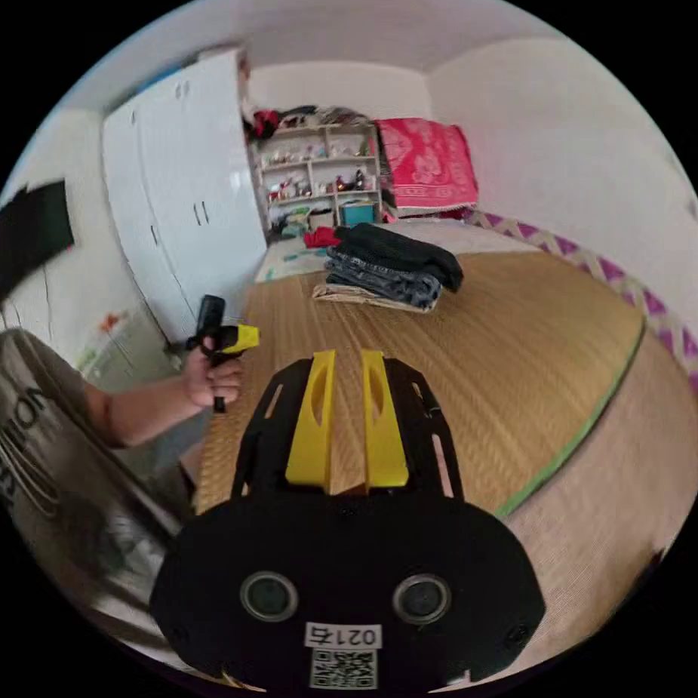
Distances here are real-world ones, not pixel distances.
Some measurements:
distance from the point at [496, 309] to the point at [228, 252]?
=> 196.8 cm
distance from the point at [210, 281] to the mat seen at [501, 346]?
=> 215.9 cm
distance from the black jeans seen at [399, 250] to the point at [435, 355]?
=> 33.3 cm
distance from the point at [216, 431] to the point at [410, 302]?
=> 61.9 cm
Where along the depth axis is the black jeans seen at [399, 250], counting from the camera?
=> 60.0 cm
Check which of the mat seen at [501, 346] and the point at [228, 252] is farther from the camera.
=> the point at [228, 252]
